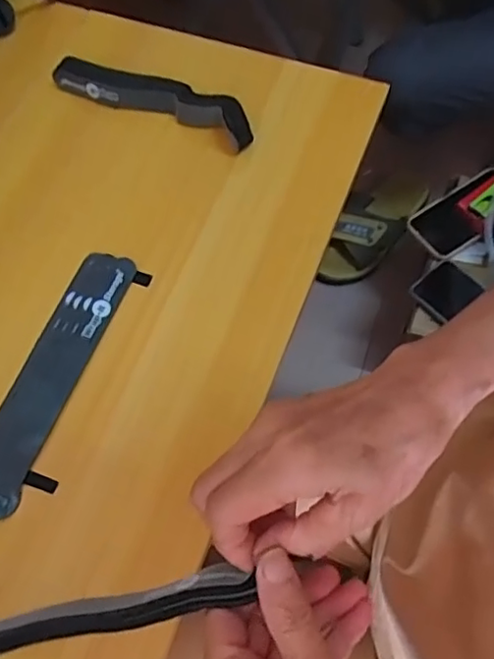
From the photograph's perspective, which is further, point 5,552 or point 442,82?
point 442,82

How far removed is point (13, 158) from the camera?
52.4 centimetres

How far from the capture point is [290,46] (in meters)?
1.117

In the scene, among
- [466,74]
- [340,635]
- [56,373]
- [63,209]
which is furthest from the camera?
[466,74]

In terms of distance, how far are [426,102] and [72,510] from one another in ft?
2.127

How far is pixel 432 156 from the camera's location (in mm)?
1032

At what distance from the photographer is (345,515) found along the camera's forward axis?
0.249 m

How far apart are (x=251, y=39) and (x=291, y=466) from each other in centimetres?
107.2

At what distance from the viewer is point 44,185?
517mm

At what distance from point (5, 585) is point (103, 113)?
384mm

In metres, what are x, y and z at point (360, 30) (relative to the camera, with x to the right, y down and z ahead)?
(0.210, -0.550, 1.100)

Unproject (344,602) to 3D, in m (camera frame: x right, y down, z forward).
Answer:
(0.046, 0.128, 0.277)

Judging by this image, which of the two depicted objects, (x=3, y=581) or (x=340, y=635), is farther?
(x=3, y=581)

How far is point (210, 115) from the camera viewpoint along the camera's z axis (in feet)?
1.619

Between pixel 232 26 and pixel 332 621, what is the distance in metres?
1.093

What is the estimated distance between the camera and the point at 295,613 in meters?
0.239

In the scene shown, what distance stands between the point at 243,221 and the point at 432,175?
2.313 ft

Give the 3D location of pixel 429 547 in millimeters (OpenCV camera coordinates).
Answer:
(108, 129, 351)

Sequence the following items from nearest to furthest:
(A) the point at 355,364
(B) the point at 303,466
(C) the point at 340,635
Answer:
(B) the point at 303,466 < (C) the point at 340,635 < (A) the point at 355,364

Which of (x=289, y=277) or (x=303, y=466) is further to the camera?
(x=289, y=277)

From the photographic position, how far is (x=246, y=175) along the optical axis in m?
0.494

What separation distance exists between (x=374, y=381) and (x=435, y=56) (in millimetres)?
602

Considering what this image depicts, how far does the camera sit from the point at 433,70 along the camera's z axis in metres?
0.735
